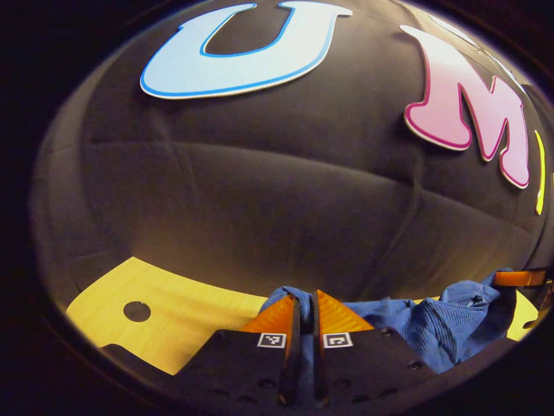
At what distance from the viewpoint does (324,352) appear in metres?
0.052

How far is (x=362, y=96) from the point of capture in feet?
0.433

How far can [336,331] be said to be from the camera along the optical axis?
2.86 inches

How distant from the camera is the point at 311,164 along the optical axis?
170 mm

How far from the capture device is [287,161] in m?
0.172

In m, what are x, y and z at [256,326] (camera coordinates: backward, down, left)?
(-0.084, 0.076, 0.015)

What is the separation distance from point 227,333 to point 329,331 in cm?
5.3

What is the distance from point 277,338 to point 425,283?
0.333m

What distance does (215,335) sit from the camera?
6.7 centimetres

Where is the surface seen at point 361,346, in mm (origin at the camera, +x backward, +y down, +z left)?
(-51, 68, -33)

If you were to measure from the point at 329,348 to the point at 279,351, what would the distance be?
0.022m

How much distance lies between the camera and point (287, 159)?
6.73 inches

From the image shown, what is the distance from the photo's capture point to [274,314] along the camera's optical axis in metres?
0.098

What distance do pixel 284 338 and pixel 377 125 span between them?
0.662 ft

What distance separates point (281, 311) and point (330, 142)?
0.535ft

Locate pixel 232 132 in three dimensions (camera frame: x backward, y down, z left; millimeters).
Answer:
(-167, -84, 46)

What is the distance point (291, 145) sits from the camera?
16.5cm

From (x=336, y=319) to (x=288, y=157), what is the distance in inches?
6.13
